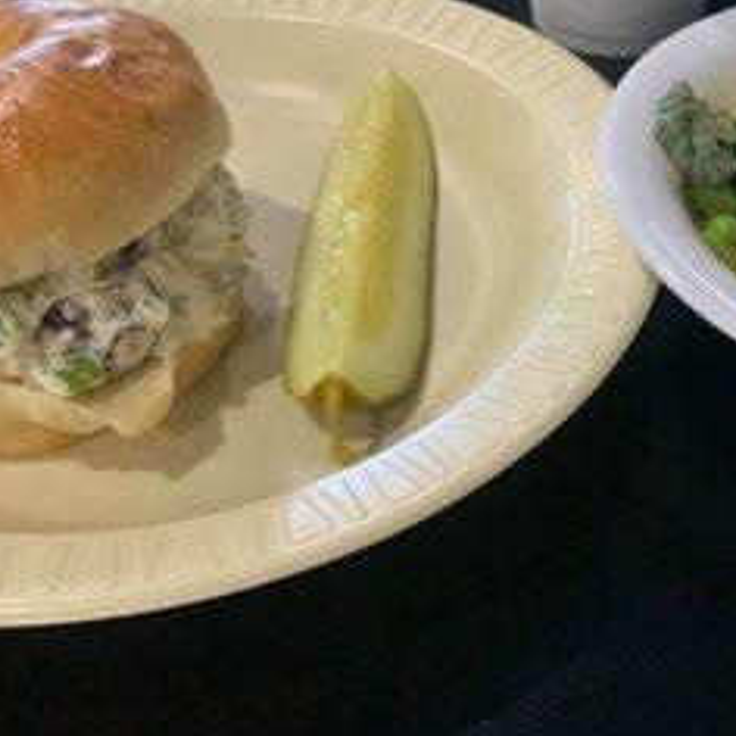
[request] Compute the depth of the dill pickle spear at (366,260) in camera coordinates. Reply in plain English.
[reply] Close to 56.8 centimeters.
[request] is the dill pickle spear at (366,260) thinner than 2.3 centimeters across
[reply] no
